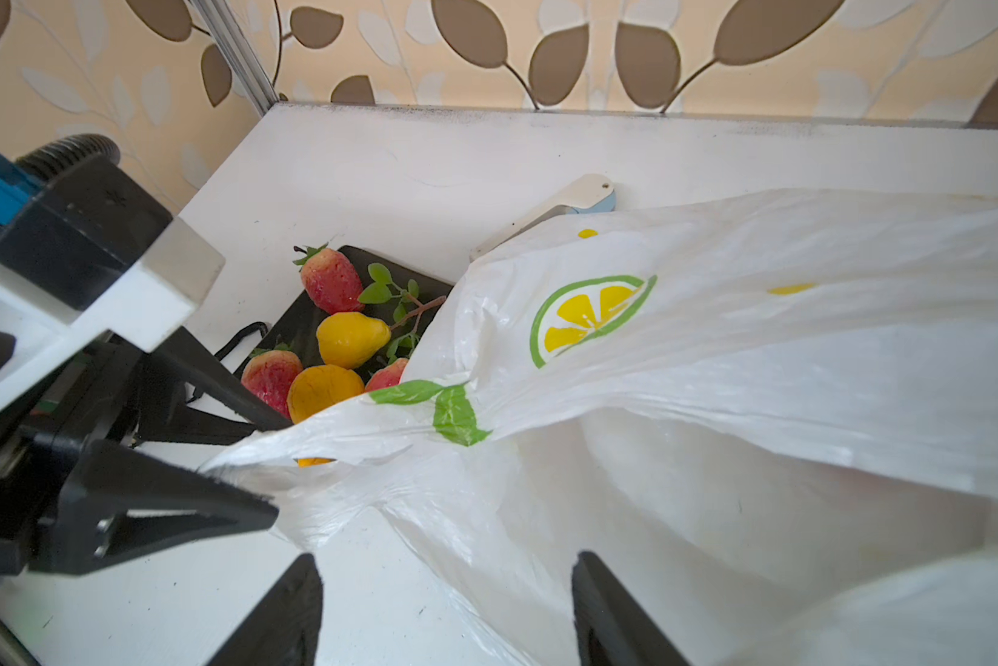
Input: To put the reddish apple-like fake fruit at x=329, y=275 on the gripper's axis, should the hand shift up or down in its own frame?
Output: It's down in the gripper's frame.
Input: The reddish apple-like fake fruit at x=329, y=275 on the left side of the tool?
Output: Yes.
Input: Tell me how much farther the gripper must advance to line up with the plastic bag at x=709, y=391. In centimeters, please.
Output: 4.2 cm from the fingertips.
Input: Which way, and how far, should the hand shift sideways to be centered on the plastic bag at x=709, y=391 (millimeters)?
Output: Roughly 82 mm right.
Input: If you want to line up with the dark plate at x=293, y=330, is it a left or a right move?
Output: Hmm, left.
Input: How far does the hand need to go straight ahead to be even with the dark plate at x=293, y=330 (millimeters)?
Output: Roughly 328 mm.
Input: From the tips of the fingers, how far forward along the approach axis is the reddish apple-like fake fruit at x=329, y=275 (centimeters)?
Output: Close to 32.9 cm.
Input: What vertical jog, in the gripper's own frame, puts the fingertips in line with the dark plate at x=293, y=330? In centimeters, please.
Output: Move the gripper 9.6 cm down.
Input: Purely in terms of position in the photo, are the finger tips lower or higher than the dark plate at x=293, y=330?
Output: In the photo, the finger tips appear lower than the dark plate at x=293, y=330.
